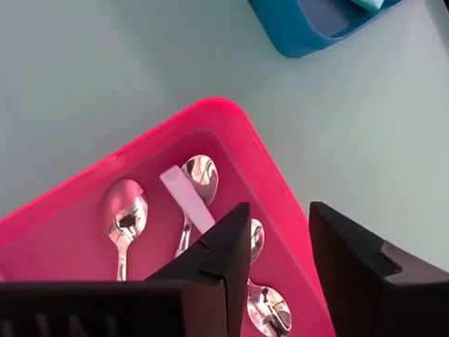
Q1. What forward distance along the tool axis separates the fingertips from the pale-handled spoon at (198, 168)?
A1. 11.0 cm.

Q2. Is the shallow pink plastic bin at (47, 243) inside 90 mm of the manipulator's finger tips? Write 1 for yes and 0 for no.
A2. 0

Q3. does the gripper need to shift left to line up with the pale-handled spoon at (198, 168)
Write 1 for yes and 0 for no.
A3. 1

